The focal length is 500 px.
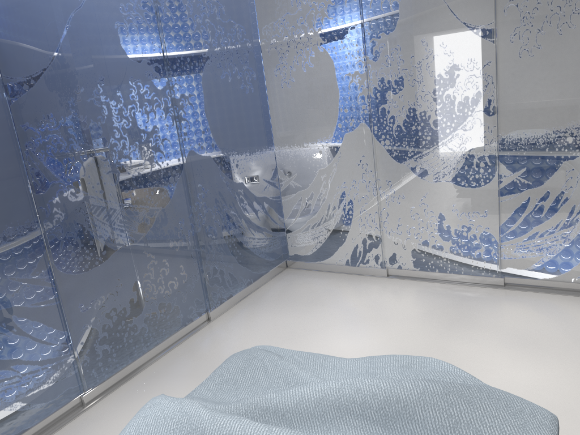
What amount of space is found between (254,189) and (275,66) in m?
0.98

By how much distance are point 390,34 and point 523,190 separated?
138cm

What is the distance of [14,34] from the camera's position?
7.79 ft

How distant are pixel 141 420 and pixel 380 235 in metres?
2.56

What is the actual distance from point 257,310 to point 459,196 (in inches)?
65.2

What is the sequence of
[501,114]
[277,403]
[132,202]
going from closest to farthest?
[277,403] → [132,202] → [501,114]

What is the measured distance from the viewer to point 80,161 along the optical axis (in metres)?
2.70

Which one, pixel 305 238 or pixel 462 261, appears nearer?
pixel 462 261

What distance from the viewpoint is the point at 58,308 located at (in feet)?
8.65

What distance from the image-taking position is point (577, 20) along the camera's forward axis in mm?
2892

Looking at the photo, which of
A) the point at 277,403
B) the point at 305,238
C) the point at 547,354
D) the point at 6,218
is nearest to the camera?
the point at 277,403

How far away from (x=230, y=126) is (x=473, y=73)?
1714 mm

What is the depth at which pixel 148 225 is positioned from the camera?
3.11m

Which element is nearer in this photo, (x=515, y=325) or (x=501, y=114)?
(x=515, y=325)

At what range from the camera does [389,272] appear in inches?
156

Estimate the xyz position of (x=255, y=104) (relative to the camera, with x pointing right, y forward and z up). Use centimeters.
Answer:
(-27, 399, 90)

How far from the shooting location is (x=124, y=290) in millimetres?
2967

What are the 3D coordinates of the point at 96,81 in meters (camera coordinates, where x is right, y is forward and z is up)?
(-1.06, 2.76, 0.75)

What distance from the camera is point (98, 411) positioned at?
2.71 meters

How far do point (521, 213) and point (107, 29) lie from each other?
2820 millimetres

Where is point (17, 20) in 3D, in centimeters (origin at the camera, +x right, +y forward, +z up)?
(-129, 239, 94)

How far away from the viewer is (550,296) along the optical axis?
332cm

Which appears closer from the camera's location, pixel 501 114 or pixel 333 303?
pixel 501 114
